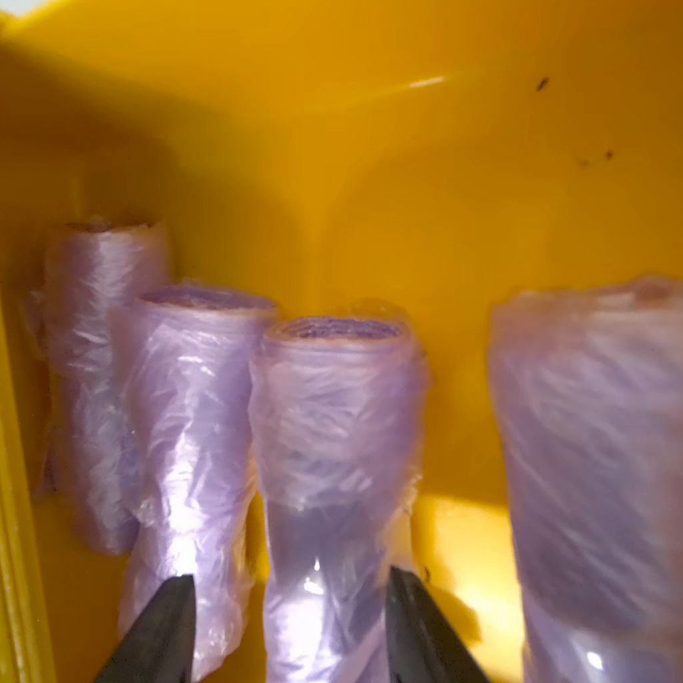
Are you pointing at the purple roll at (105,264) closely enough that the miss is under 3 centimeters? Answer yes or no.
no
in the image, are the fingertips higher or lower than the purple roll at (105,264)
lower
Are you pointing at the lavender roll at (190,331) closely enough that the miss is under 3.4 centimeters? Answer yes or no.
no
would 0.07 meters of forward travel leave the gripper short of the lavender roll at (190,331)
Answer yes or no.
no
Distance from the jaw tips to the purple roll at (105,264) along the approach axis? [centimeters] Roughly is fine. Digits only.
5
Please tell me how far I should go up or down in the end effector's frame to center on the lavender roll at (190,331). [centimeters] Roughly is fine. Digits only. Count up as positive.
4
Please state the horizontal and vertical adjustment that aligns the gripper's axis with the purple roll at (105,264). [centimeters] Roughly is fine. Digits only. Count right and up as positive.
-5, 5
